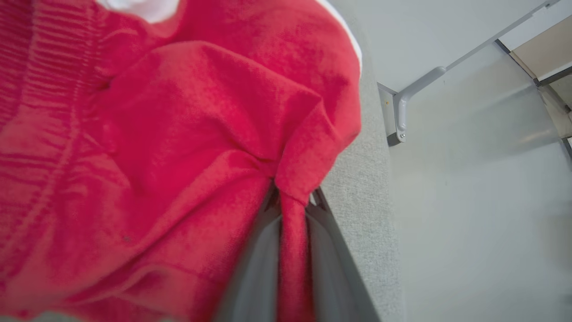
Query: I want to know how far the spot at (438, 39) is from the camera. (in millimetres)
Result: 631 millimetres.
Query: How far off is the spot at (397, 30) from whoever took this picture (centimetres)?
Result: 61.9 centimetres.
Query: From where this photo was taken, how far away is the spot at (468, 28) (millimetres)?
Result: 592 millimetres.
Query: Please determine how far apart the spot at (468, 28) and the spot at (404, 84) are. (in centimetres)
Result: 24.5 centimetres.
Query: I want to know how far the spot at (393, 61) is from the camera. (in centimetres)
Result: 71.8 centimetres.
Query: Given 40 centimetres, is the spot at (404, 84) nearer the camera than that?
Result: No.
